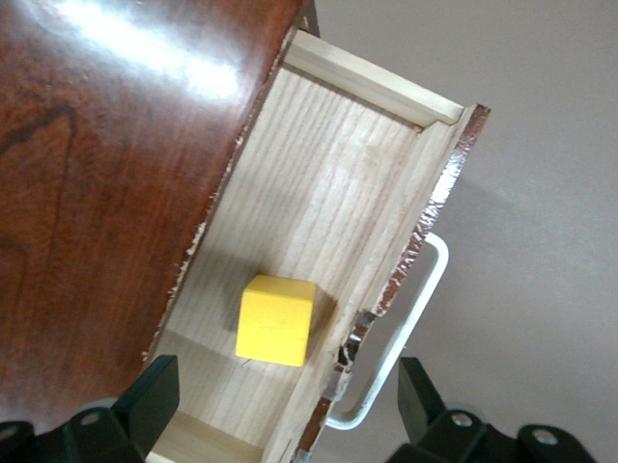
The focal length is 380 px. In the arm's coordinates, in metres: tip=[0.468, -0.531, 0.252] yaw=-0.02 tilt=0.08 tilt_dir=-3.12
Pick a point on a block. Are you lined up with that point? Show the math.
Block: pixel (277, 319)
Spot straight below the gripper: (307, 314)
Gap right in the image ≈ -0.021 m
Gap up in the image ≈ -0.003 m
Image right, in the arm's axes = (cos(yaw), sin(yaw)) = (cos(-0.02), sin(-0.02)) = (1.000, -0.020)
Image up, in the arm's axes = (-sin(yaw), cos(yaw)) = (0.020, 1.000)
Move = gap right × image right + gap up × image up = -0.021 × (1.000, -0.020) + (-0.003) × (0.020, 1.000) = (-0.021, -0.003) m
Goal = tip + move = (0.468, -0.531) + (-0.021, -0.003) = (0.447, -0.534) m
Distance to move = √((-0.021)² + (-0.003)²) = 0.021 m
Lined up (within 0.02 m)? 0.021 ≥ 0.02, so no
